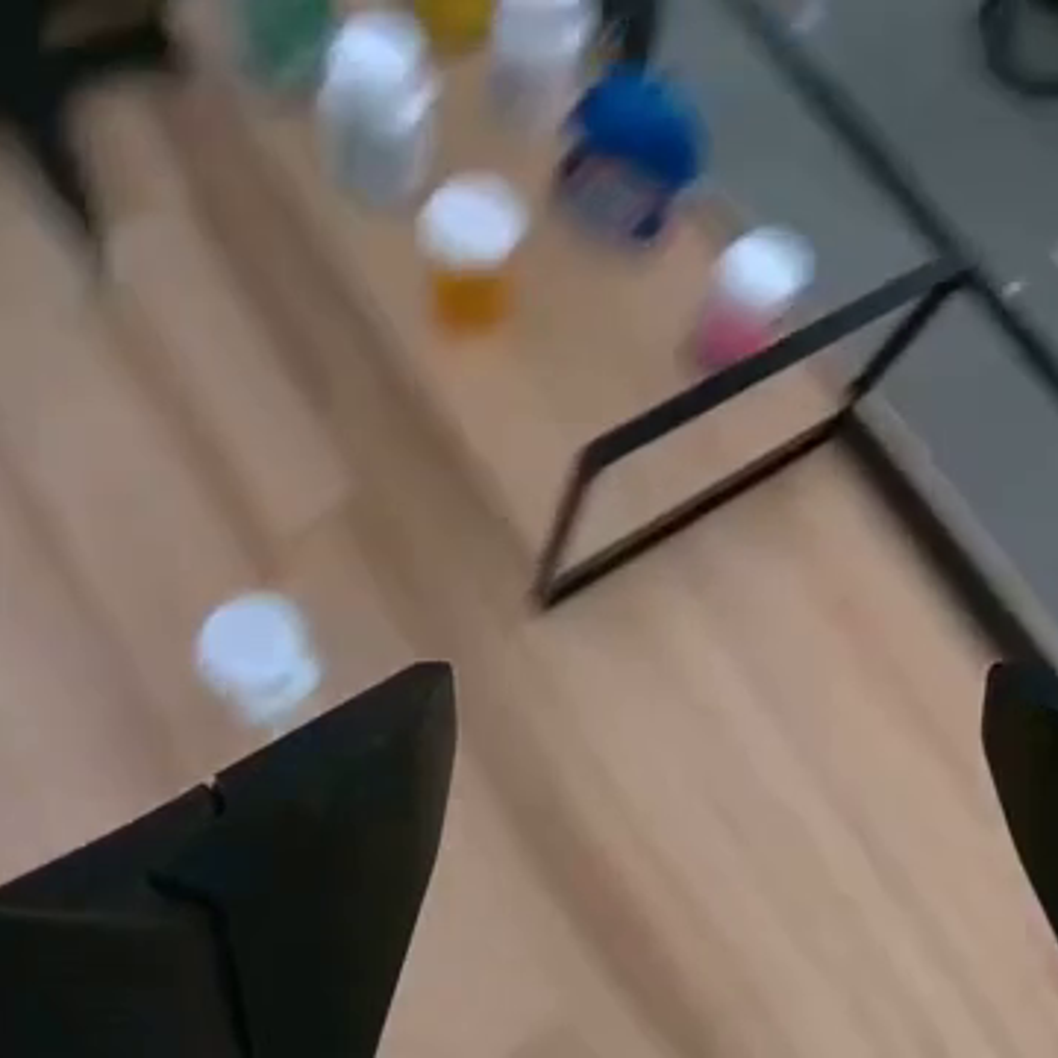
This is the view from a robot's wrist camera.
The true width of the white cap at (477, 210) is 50 mm.
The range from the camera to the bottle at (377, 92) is 451 mm.
